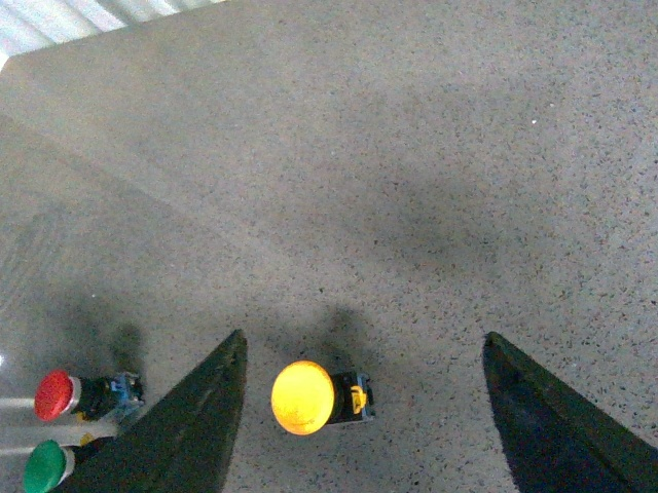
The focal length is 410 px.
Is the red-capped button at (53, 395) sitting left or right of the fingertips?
left

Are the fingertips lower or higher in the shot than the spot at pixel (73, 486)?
higher

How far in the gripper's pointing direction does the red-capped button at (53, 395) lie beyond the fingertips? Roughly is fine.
0.15m

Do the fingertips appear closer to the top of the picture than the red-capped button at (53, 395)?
yes

